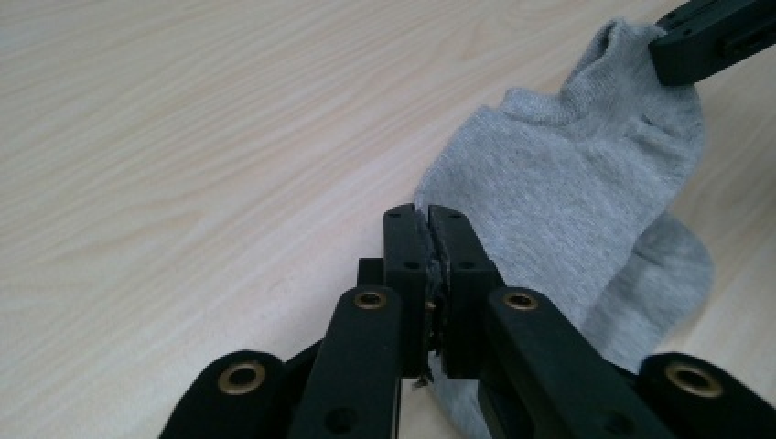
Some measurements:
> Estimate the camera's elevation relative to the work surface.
It's 16.6 centimetres up.
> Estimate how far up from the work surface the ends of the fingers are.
The tips are 6.8 centimetres up.
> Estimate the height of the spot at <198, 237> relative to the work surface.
It's 0.0 centimetres up.
